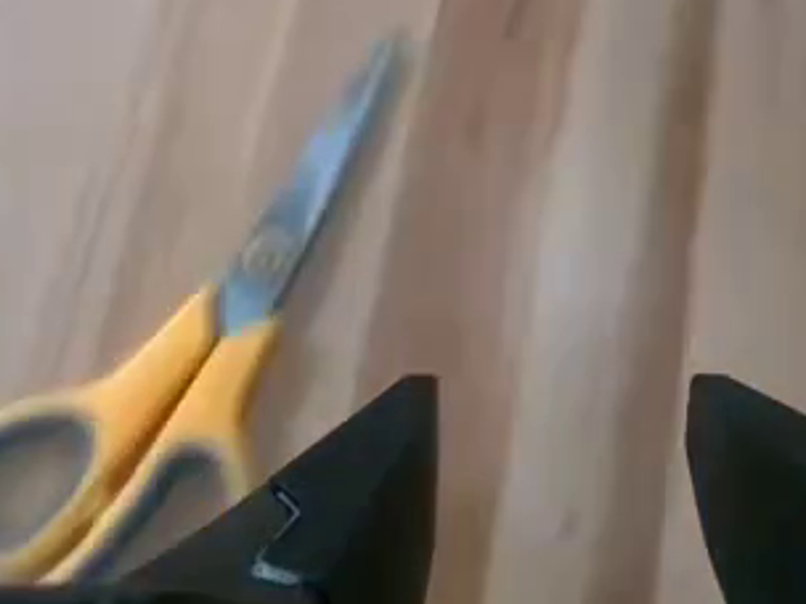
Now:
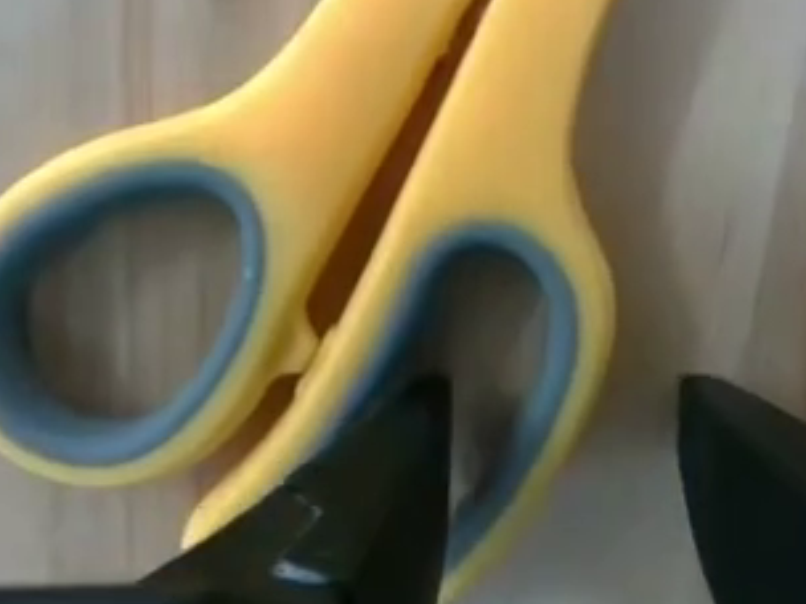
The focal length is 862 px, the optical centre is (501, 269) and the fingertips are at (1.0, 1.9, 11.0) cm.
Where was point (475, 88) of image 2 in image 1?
[195, 394]
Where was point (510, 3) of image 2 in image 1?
[217, 361]
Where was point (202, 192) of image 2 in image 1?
[69, 424]
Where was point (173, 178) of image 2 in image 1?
[54, 423]
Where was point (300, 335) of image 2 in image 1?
[97, 500]
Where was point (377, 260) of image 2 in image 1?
[145, 461]
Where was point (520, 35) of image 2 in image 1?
[219, 374]
